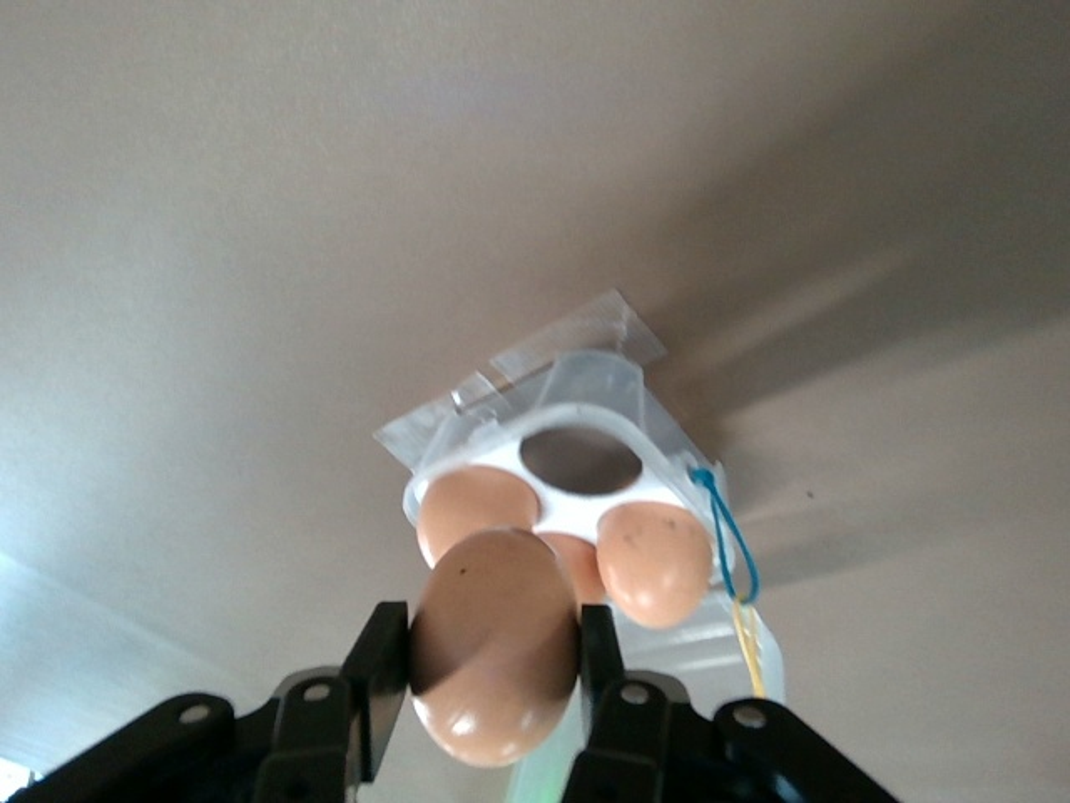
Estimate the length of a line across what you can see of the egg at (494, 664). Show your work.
Real size ≈ 5.1 cm
Edges: (494, 531), (494, 765)
Apparent size = 765 − 531 = 234 px
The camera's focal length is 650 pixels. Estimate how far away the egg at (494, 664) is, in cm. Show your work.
Distance = focal length × real size ÷ apparent size = 650 × 5.1 ÷ 234 = 14.2 cm
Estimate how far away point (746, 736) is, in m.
0.103
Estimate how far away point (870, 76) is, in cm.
15.2
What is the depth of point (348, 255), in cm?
21.9
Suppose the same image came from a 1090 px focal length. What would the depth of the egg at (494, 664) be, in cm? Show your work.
Distance = focal length × real size ÷ apparent size = 1090 × 5.1 ÷ 234 = 23.8 cm
